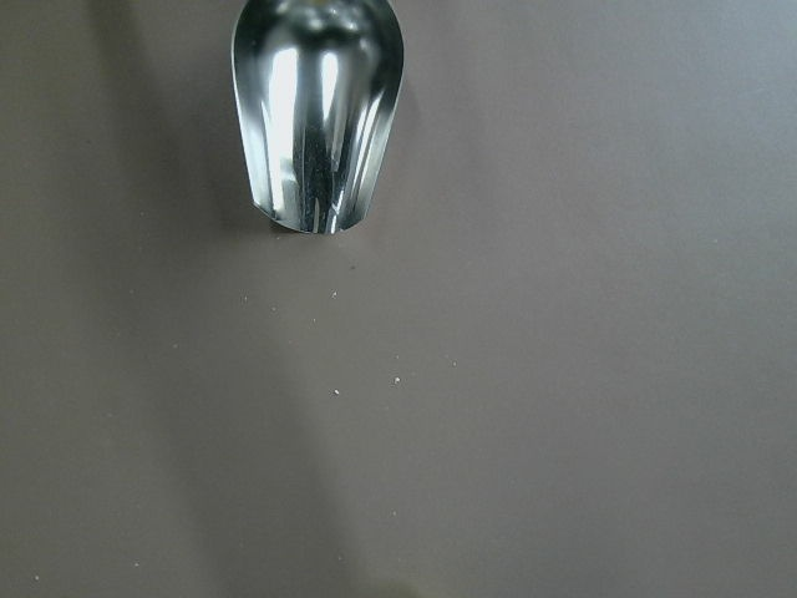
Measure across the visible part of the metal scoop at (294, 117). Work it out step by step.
Real span ≈ 9.1 cm
Edges: (238, 117), (394, 117)
Span in pixels = 394 - 238 = 156 px
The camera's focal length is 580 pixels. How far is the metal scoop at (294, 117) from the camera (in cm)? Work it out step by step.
Depth = focal length · real span / span in pixels = 580 · 9.1 / 156 = 33.8 cm
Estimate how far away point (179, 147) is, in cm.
35.9
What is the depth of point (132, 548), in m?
0.372
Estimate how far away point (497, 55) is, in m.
0.357
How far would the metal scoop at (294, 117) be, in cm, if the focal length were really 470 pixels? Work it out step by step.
Depth = focal length · real span / span in pixels = 470 · 9.1 / 156 = 27.4 cm
